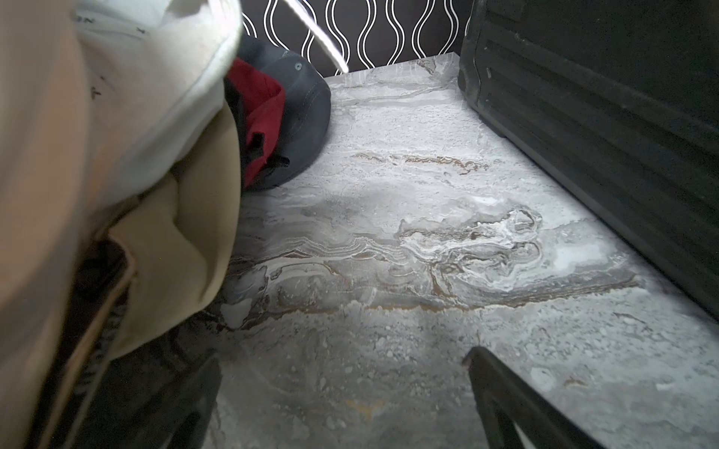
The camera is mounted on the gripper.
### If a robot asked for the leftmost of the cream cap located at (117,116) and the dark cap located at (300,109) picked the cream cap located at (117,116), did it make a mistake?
No

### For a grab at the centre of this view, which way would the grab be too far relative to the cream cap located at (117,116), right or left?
Right

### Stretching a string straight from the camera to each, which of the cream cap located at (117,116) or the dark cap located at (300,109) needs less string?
The cream cap

